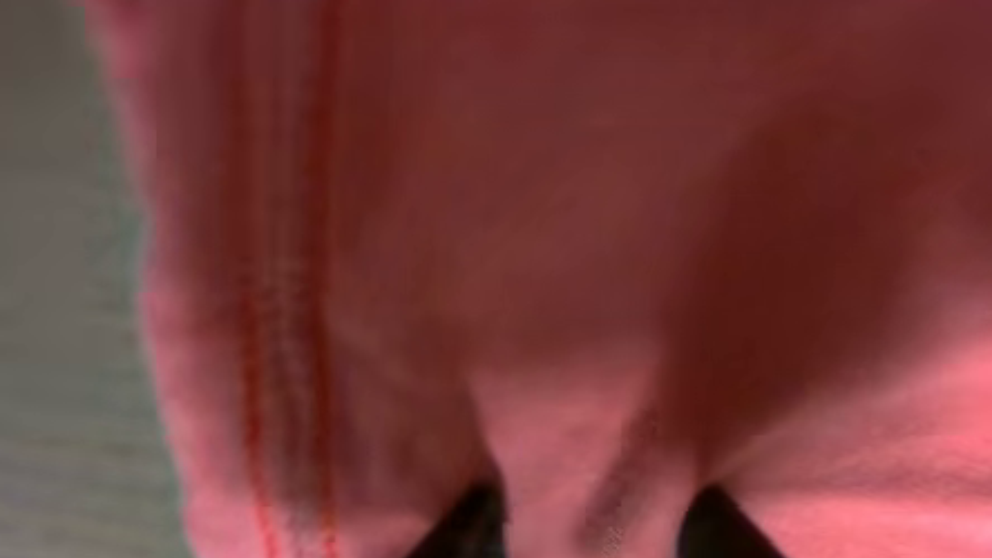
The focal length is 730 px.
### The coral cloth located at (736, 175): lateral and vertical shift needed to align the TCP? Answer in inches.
0.7 inches to the right and 1.7 inches up, then it's aligned.

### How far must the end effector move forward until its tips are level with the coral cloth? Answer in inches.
0.4 inches or so.

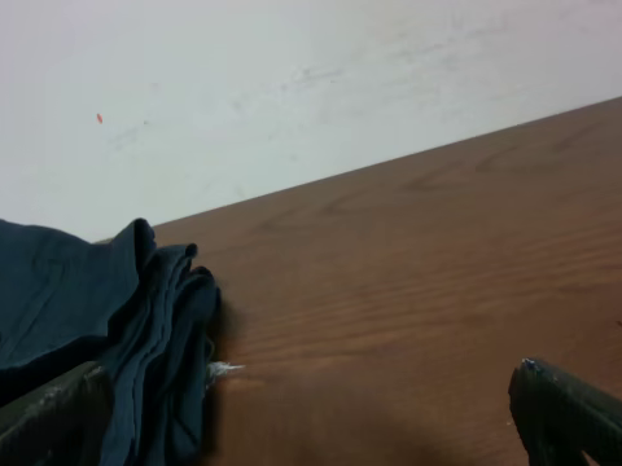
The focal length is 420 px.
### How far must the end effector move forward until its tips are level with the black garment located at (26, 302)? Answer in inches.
7.3 inches or so.

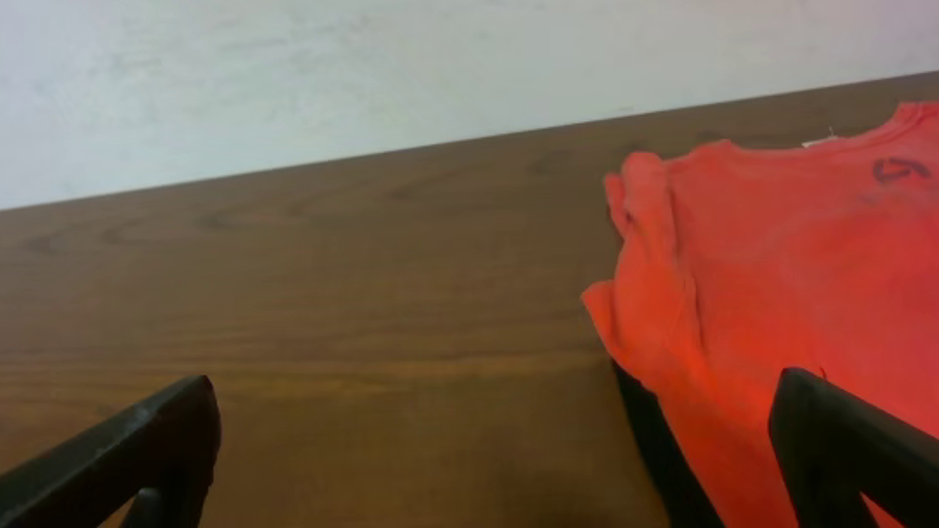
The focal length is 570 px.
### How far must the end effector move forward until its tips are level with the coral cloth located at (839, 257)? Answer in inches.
8.8 inches or so.

